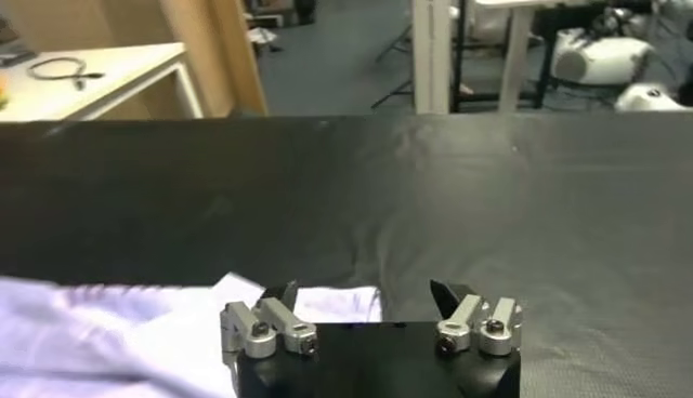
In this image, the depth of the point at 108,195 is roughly 49.1 cm.
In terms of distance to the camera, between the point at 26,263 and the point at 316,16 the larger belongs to the point at 316,16.
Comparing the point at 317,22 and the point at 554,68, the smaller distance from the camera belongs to the point at 554,68.
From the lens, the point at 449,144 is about 49.0 cm away.
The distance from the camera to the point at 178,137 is 60.3 cm.
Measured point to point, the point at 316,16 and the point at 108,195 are 526.7 cm apart.
